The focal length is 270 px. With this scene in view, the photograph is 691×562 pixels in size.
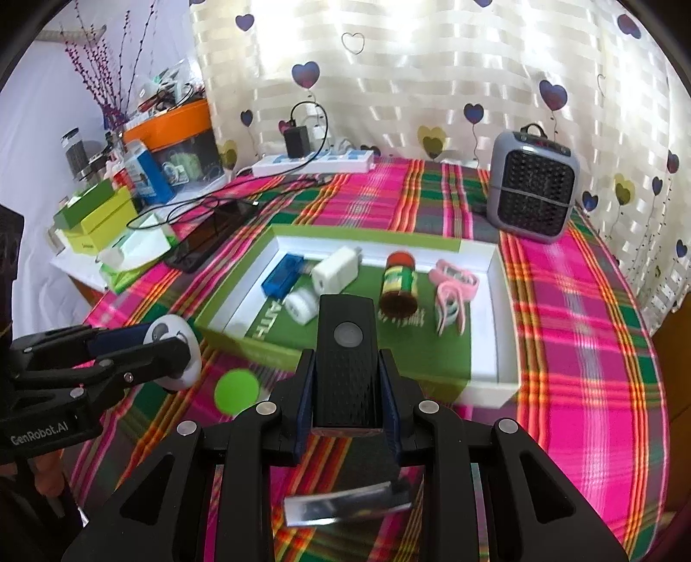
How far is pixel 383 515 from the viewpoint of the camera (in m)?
0.11

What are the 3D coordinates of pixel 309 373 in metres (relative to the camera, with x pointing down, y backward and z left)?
(0.032, -0.099, 0.013)

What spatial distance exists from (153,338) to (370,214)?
29.3 cm

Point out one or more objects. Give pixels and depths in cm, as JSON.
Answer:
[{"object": "green disc", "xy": [236, 391], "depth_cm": 15.4}]

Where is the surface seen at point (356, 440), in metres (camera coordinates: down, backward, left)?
(0.098, -0.153, -0.008)

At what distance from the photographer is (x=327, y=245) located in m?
0.28

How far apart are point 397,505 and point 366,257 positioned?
0.23 meters

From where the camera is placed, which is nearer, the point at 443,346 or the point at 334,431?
the point at 334,431

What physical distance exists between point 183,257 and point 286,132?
0.32 m

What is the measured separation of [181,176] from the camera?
1.675 ft

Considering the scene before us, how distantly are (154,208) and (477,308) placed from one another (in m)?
0.68

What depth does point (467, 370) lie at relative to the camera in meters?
0.18

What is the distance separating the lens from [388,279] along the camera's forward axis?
0.21 meters

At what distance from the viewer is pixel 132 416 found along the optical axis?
0.535 feet

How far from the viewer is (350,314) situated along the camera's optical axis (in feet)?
0.40

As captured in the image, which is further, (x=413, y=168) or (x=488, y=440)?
(x=413, y=168)

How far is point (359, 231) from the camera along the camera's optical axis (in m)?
0.26

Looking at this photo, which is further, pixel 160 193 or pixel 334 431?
pixel 160 193
